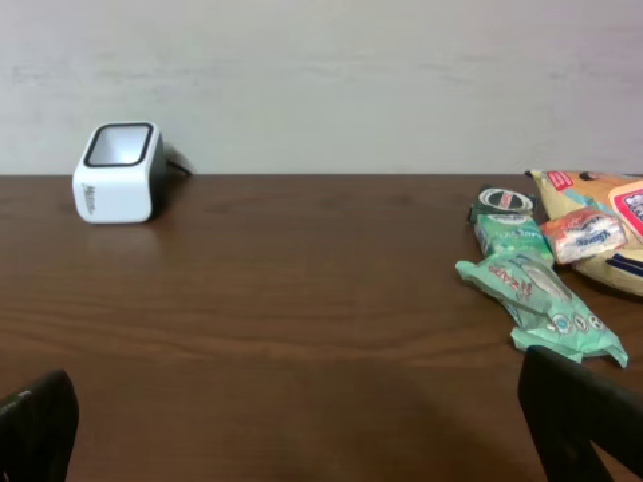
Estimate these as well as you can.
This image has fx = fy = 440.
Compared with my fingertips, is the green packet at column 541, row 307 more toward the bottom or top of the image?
top
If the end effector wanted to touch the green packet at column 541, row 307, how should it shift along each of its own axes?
right: 18.6 centimetres, down: 10.5 centimetres, forward: 19.6 centimetres
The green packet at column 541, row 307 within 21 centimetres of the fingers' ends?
nope
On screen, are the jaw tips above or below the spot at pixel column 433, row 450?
above
